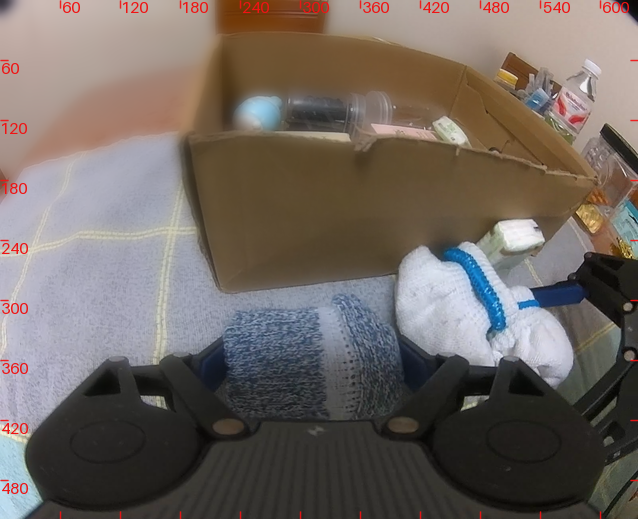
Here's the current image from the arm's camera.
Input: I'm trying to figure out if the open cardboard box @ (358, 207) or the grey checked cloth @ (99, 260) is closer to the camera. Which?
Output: The open cardboard box
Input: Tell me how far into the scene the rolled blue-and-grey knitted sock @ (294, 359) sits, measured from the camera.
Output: 4.7 inches
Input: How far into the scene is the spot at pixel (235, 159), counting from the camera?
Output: 3.8 inches
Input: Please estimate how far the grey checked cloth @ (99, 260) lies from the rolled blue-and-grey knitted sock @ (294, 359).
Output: 6.3 inches
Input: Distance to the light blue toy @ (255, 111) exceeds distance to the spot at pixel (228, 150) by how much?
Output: 5.5 inches
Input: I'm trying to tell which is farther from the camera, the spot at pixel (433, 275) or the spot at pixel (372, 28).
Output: The spot at pixel (372, 28)
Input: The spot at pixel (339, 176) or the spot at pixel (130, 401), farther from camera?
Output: The spot at pixel (339, 176)
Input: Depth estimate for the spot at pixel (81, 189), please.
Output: 8.3 inches
